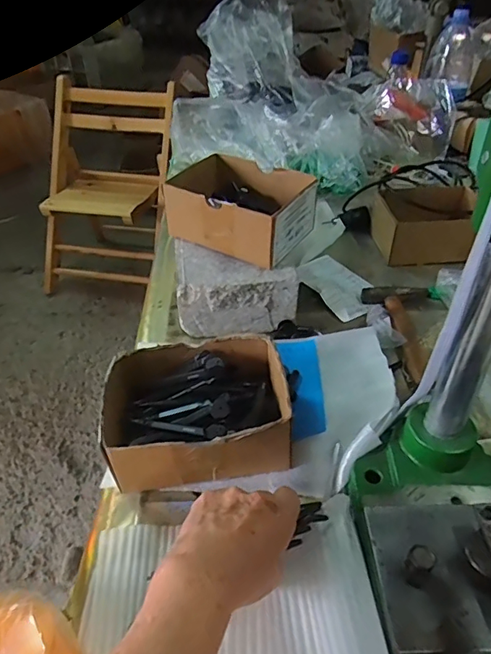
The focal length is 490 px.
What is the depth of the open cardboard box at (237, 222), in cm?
62.8
